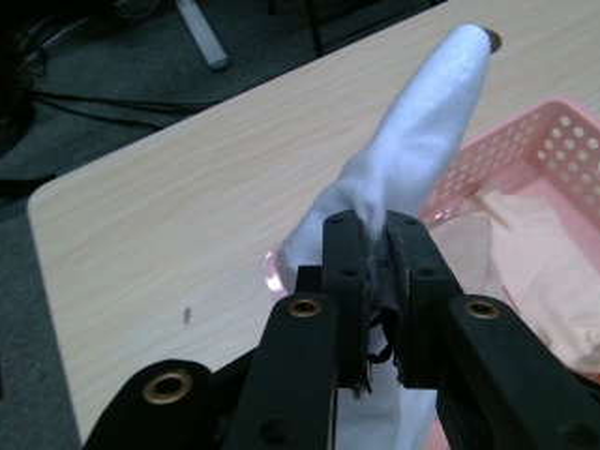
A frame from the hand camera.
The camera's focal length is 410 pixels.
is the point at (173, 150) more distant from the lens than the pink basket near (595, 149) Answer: yes
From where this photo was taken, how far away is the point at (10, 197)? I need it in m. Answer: about 1.305 meters
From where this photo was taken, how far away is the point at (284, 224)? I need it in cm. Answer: about 40.4 centimeters
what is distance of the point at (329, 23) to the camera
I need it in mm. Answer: about 1477 millimeters
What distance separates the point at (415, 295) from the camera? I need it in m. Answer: about 0.077 meters
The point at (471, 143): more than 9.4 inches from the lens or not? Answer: yes
